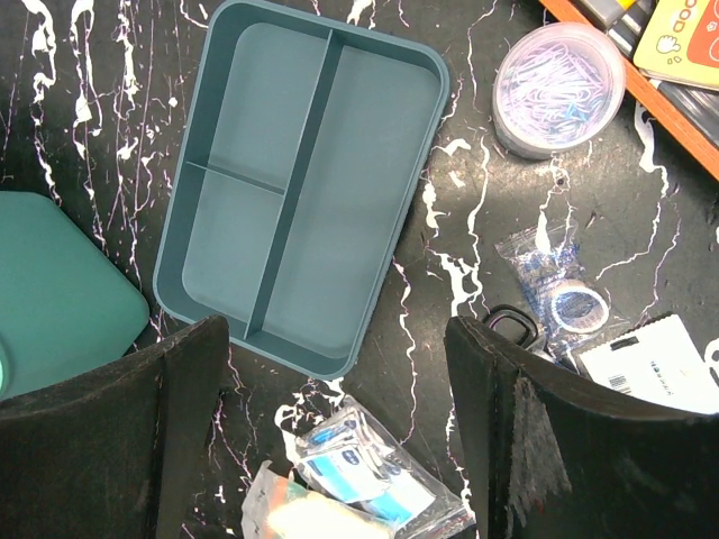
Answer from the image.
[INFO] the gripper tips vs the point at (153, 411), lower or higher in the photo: higher
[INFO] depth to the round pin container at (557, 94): 212 millimeters
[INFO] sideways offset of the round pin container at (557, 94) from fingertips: right by 106 millimeters
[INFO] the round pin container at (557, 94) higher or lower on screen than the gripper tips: higher
